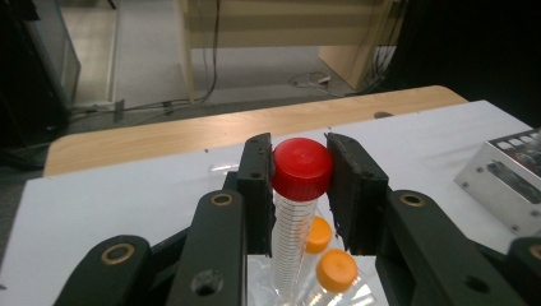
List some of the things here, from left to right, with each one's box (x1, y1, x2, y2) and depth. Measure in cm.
1. wooden desk: [43, 87, 467, 176]; 37.1 cm
2. black cable: [70, 0, 221, 126]; 159.5 cm
3. wooden desk: [174, 0, 396, 101]; 166.7 cm
4. orange capped tube: [295, 215, 333, 301]; 16.0 cm
5. orange capped tube: [297, 250, 357, 306]; 14.6 cm
6. silver metal box: [456, 129, 541, 236]; 33.5 cm

